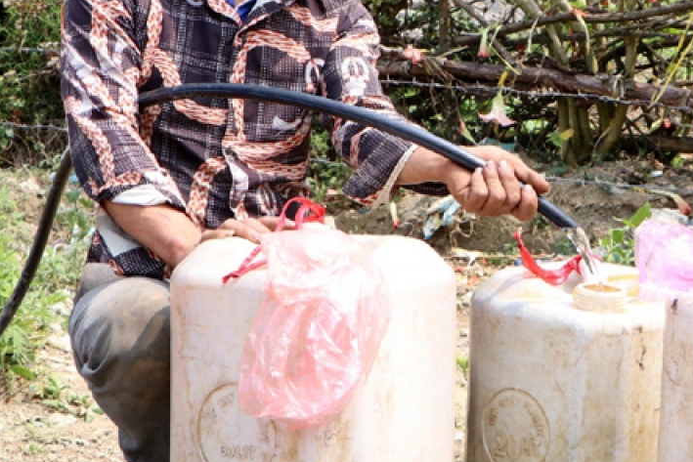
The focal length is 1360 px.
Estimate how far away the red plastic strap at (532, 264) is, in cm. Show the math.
Endpoints: (513, 235), (581, 260)
Actual size ≈ 13.9 cm
Apparent size = √((581 - 513)² + (260 - 235)²) = 72 px
Depth = focal length × actual size / apparent size = 1360 × 13.9 / 72 = 262.6 cm
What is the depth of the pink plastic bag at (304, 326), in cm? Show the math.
Endpoints: (310, 222), (308, 428)
Actual size ≈ 33.5 cm
Apparent size = √((310 - 308)² + (428 - 222)²) = 206 px
Depth = focal length × actual size / apparent size = 1360 × 33.5 / 206 = 221.2 cm
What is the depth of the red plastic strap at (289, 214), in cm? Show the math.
Endpoints: (222, 280), (324, 207)
Actual size ≈ 22.4 cm
Apparent size = √((324 - 222)² + (280 - 207)²) = 125 px
Depth = focal length × actual size / apparent size = 1360 × 22.4 / 125 = 243.7 cm
